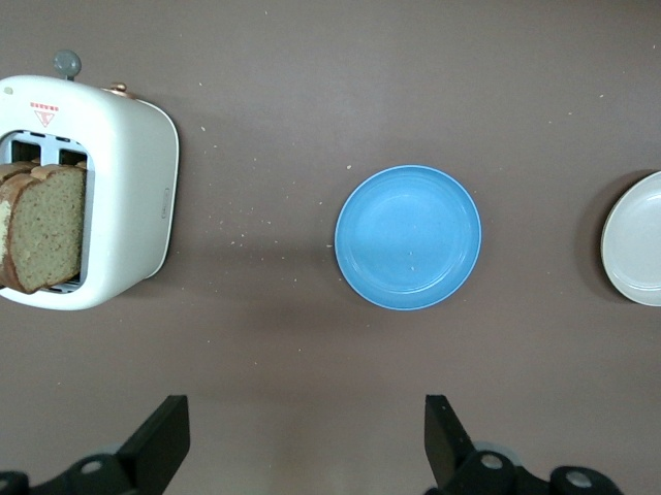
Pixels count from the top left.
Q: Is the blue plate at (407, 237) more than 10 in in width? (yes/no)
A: no
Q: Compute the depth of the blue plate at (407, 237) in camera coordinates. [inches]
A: 21.8
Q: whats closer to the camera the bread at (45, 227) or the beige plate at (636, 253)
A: bread
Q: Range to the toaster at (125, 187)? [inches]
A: 15.2
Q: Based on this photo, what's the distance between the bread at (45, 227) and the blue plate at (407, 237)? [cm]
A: 40.8
